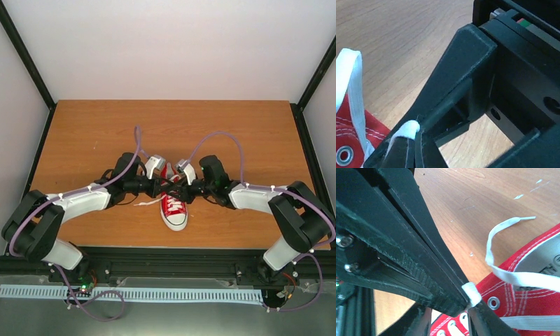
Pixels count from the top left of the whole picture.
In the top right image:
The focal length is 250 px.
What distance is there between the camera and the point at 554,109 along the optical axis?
0.342 ft

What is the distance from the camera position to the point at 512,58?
4.19 inches

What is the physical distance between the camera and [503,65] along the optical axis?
0.114 m

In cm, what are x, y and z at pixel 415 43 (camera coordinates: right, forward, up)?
(-3.6, 27.0, 4.5)

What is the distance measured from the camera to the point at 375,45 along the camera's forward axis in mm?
233

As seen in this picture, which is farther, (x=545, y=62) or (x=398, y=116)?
(x=398, y=116)

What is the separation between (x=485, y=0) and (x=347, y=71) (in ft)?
0.253

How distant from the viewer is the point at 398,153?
0.076m

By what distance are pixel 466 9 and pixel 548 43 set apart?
0.273m

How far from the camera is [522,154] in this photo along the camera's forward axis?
9.0cm

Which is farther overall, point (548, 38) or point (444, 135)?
point (444, 135)

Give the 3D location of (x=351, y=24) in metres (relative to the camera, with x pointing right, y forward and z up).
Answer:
(-0.092, 0.221, 0.056)

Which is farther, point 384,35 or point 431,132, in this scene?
point 384,35

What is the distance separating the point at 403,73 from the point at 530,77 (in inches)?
6.36

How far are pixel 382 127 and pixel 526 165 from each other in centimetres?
9.6

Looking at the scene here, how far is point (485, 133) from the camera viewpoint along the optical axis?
0.972ft

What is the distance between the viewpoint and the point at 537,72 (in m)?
0.099

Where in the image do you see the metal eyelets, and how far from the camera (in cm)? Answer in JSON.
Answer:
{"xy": [345, 155], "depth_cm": 12.6}
